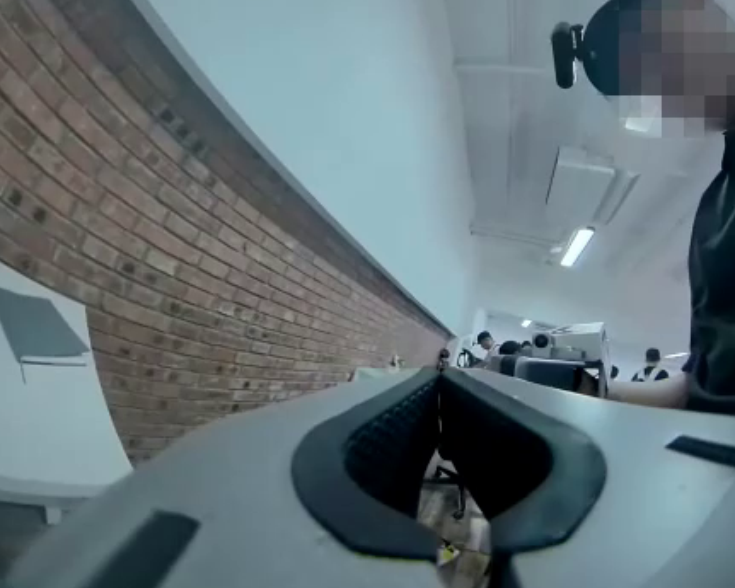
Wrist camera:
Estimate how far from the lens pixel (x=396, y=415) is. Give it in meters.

Approximately 0.089 meters.

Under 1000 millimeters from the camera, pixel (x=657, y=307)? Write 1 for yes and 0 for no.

0

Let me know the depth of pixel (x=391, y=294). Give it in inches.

Approximately 83.7 inches.

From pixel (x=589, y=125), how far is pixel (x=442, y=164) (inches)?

Approximately 54.1 inches.

